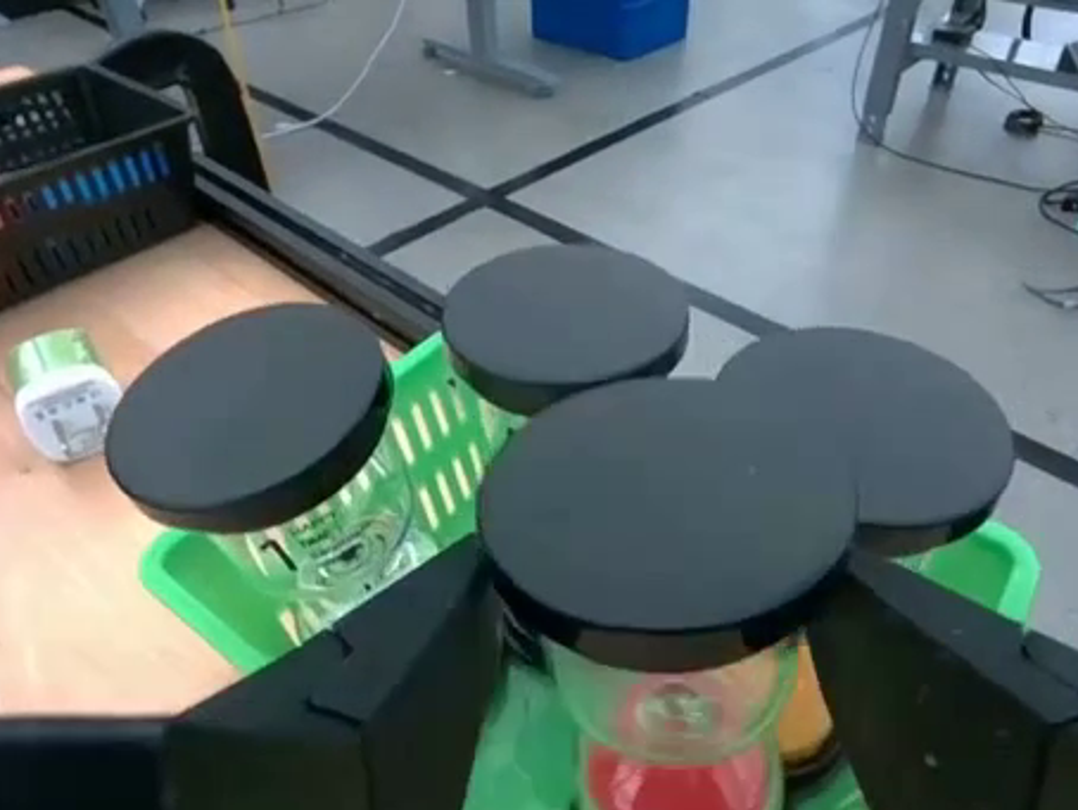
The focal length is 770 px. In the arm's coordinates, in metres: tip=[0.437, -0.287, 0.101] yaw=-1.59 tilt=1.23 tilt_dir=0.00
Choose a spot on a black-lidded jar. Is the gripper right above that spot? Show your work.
Black-lidded jar: at (670, 514)
Spot straight below the gripper: (648, 563)
Gap right in the picture: about 0.001 m
Gap up in the picture: about -0.012 m (measured in the arm's xy plane; from this camera angle, the point appears above the landing spot)
Picture right, in the arm's axes = (cos(yaw), sin(yaw)) = (cos(-1.59), sin(-1.59)) = (-0.019, -1.000)
Picture up, in the arm's axes = (-sin(yaw), cos(yaw)) = (1.000, -0.019)
Move = gap right * picture right + gap up * picture up = 0.001 * (-0.019, -1.000) + (-0.012) * (1.000, -0.019) = (-0.012, -0.001) m
Target = tip + move = (0.437, -0.287) + (-0.012, -0.001) = (0.425, -0.288) m
Length of the move = sqrt((-0.012)^2 + (-0.001)^2) = 0.012 m
Lined up (within 0.02 m)? 0.012 < 0.02, so yes
